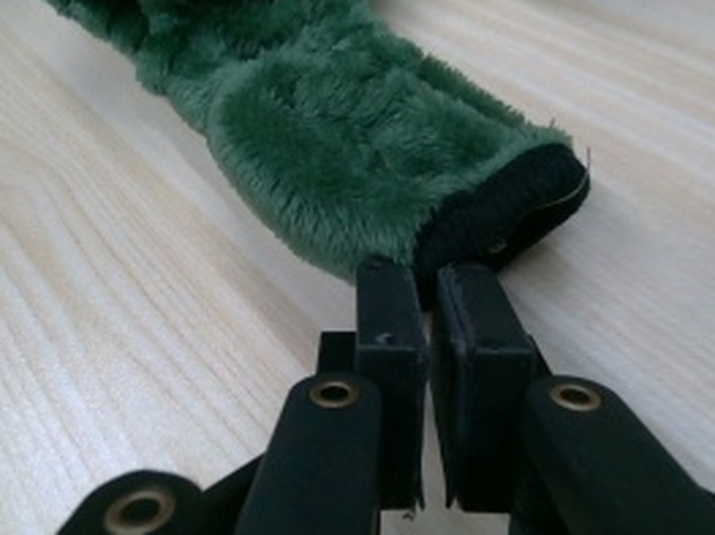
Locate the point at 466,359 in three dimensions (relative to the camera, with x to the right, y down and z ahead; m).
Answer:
(0.013, 0.011, 0.072)

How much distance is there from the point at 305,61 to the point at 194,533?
4.44 inches

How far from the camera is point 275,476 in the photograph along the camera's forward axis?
5.6 centimetres

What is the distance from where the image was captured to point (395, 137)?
0.12 metres

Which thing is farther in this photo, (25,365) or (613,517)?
(25,365)

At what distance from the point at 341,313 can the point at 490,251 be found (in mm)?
43

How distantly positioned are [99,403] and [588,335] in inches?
4.23

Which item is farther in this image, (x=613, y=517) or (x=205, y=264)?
(x=205, y=264)

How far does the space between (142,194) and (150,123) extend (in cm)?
2.5

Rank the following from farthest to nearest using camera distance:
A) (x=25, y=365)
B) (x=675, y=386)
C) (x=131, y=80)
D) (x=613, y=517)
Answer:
1. (x=131, y=80)
2. (x=25, y=365)
3. (x=675, y=386)
4. (x=613, y=517)

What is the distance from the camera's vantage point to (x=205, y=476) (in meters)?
0.12

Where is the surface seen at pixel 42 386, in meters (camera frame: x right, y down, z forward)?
(-0.073, 0.028, 0.137)

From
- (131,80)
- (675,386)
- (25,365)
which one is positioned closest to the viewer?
(675,386)

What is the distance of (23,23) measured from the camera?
0.20 meters

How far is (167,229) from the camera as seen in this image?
152 millimetres

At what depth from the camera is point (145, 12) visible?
0.516ft

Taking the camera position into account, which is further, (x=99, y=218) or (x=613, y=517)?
(x=99, y=218)

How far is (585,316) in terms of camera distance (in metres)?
0.12

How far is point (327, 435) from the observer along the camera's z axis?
0.203 feet

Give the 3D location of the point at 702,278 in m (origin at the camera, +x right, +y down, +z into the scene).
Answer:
(0.072, 0.002, 0.123)

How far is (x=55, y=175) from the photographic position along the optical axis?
168mm

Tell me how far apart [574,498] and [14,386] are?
13.1 cm

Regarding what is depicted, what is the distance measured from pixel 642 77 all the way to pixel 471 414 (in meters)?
0.12
